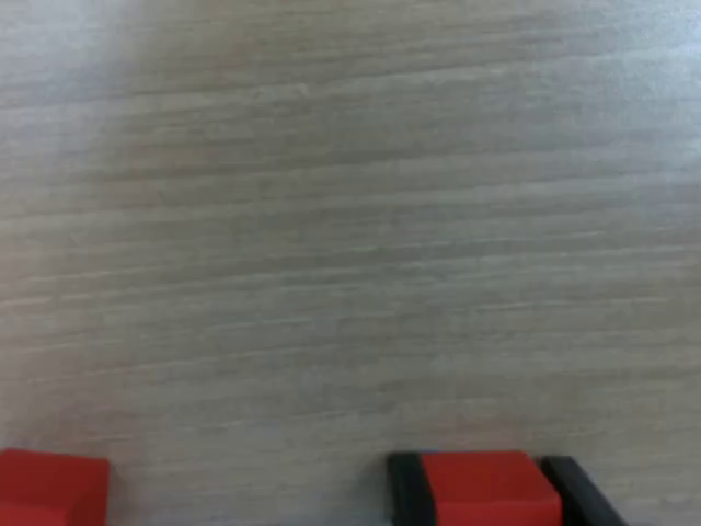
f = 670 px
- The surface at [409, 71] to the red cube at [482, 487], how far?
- 9.1 centimeters.
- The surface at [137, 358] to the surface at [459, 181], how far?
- 8.4 centimeters.
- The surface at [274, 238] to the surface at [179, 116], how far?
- 3.4 centimeters.
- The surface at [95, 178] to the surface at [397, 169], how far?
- 6.7 centimeters.
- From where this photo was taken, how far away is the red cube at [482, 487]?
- 14.1 centimeters.
